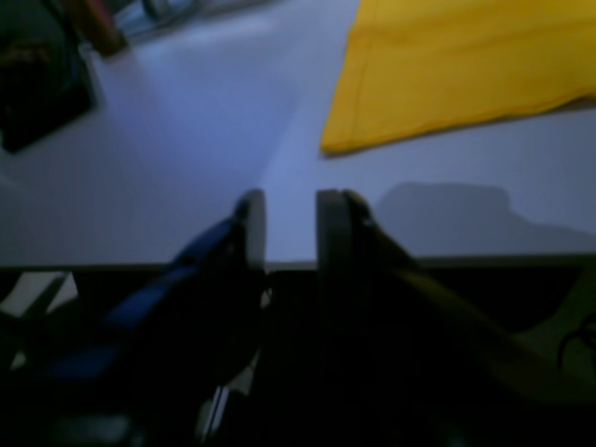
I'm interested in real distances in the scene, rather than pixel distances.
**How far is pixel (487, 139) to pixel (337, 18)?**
10.3 inches.

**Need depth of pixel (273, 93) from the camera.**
11.9 inches.

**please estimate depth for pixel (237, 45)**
17.1 inches.

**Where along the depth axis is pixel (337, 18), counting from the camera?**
14.2 inches.

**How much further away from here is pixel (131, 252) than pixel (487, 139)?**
2.1 inches.

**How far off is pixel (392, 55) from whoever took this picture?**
10.4 inches.

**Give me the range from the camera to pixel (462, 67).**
8.7 inches.

